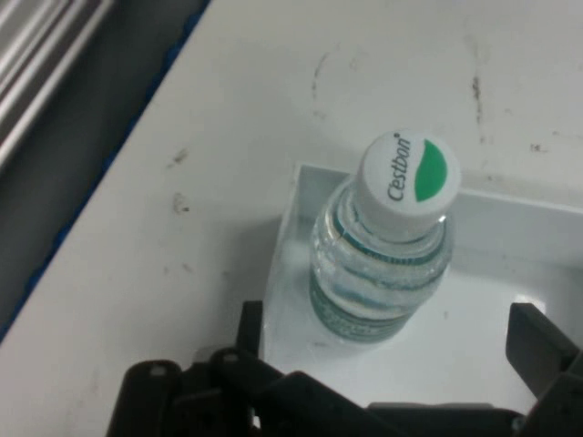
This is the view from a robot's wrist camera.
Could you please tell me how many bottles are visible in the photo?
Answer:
One bottle
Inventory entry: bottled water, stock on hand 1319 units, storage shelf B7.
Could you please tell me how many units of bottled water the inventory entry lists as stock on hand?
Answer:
The inventory entry lists 1319 units of bottled water as stock on hand.
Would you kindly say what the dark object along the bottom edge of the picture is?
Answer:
A black robotic gripper
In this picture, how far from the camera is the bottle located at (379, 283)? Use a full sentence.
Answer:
From where the picture was taken, the bottle located at (379, 283) is about 24.4 cm away.
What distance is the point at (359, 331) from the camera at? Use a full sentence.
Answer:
Measured from the camera, the point at (359, 331) is 29.9 cm away.
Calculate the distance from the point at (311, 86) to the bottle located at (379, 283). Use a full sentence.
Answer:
The point at (311, 86) and the bottle located at (379, 283) sit about 22.4 cm from each other.
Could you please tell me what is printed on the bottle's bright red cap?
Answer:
The cap is actually white rather than red, and it has the word "Cestbon" and a green shape printed on it.
